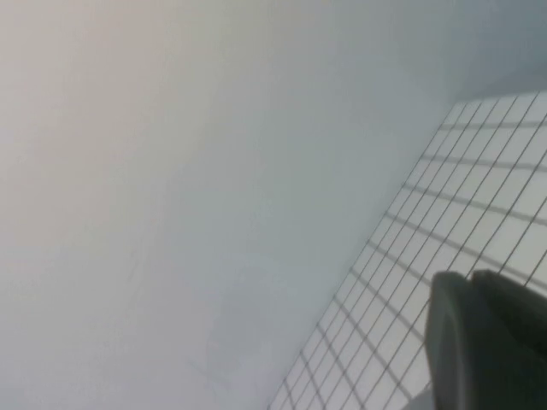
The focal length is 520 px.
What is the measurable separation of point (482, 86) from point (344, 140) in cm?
21.3

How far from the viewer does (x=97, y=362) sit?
0.751 meters

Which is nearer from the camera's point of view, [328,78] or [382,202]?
[328,78]

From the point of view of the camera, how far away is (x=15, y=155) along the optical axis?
66.3cm

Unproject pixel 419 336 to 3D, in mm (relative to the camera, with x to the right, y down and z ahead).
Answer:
(157, 128, 556)

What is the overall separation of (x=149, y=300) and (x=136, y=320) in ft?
0.117

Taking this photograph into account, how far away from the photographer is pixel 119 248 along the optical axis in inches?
28.22

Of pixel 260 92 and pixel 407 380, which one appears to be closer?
pixel 407 380

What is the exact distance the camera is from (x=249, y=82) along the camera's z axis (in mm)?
696

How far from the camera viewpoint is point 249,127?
712 mm

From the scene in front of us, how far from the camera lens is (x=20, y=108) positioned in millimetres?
651

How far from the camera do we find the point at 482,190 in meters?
0.599

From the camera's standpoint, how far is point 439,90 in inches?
29.77

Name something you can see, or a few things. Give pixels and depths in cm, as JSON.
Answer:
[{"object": "pale wall", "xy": [171, 172], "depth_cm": 70.5}]

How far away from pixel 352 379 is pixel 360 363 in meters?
0.022

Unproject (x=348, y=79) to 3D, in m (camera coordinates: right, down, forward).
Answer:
(0.107, -0.191, 0.725)

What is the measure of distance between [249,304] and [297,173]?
21.0cm

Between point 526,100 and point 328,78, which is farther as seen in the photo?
point 328,78
